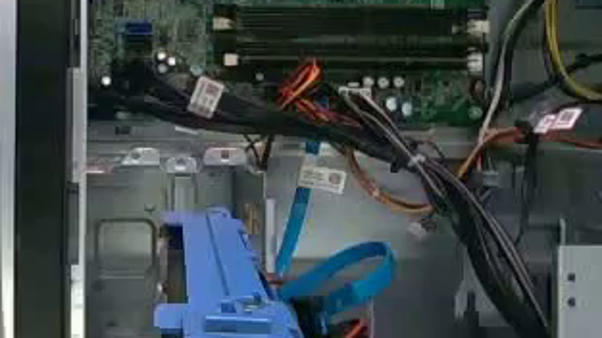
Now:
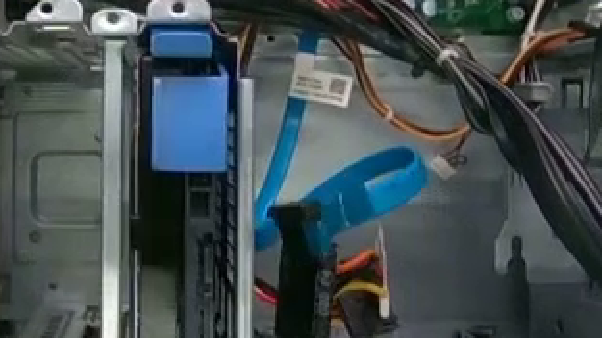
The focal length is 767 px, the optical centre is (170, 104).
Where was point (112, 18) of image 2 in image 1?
[179, 161]
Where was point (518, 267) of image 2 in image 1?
[471, 315]
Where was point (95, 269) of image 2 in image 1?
[144, 311]
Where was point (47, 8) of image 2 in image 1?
[134, 153]
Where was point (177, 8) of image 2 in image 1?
[223, 154]
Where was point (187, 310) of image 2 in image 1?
out of view
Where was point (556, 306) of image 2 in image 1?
out of view
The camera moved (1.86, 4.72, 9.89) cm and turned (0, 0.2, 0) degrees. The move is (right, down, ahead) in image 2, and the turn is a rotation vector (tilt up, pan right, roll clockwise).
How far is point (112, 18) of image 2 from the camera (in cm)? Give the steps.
Match in image 1: (179, 161)
Lens distortion: small
Without the rotation = (179, 161) rotated by (0, -0.2, 0) degrees = (176, 161)
Disparity in y = 161 - 18 = 143 px
Pixels from centre = 161 - 104 = 57 px
Depth = (focal length * move down - pixels from centre * move ahead) / disparity = (767 * 4.72 - 57 * 9.89) / 143 = (3620.24 - 563.73) / 143 = 3056.51 / 143 = 21.4 cm
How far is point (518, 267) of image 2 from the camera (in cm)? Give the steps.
Match in image 1: (471, 315)
Lens distortion: small
Without the rotation = (471, 315) rotated by (0, -0.2, 0) degrees = (468, 315)
Disparity in x = 468 - 518 = -50 px
Pixels from centre = 468 - 170 = 298 px
Depth = (focal length * move right - pixels from centre * move ahead) / disparity = (767 * 1.86 - 298 * 9.89) / (-50) = (1426.62 - 2947.22) / (-50) = -1520.6 / (-50) = 30.4 cm
